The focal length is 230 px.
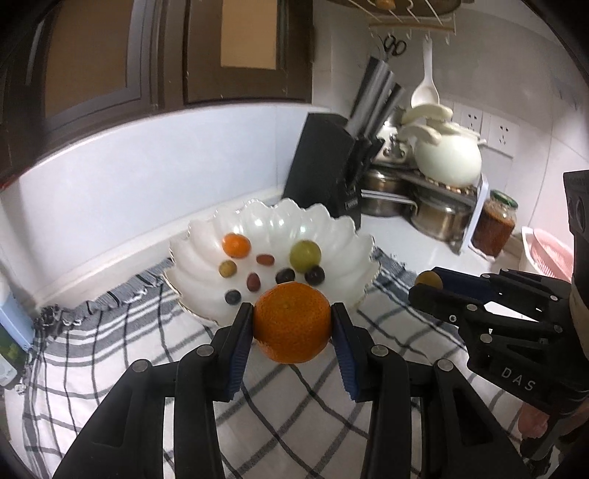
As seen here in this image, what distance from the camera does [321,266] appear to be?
35.3 cm

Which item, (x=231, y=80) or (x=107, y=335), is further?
(x=231, y=80)

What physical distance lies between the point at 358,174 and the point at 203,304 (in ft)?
1.04

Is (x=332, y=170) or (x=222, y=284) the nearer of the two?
(x=222, y=284)

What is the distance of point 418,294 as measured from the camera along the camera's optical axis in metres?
0.13

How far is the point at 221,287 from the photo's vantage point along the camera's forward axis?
31.3 cm

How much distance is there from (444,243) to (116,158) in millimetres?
664

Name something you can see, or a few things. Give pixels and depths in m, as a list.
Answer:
- large orange tangerine [292,325]: 0.104 m

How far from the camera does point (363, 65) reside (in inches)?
18.43

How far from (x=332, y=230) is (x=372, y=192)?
170 mm

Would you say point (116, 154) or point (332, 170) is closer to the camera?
point (116, 154)

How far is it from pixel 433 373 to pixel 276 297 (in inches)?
3.24

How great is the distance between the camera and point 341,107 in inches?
20.82

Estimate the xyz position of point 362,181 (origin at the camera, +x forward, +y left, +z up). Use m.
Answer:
(0.486, -0.162, 0.159)

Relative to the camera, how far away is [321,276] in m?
0.32

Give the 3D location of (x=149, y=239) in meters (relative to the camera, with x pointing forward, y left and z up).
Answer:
(0.344, 0.253, 0.019)

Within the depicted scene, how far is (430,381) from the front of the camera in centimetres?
6.2

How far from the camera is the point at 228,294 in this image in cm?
28.9
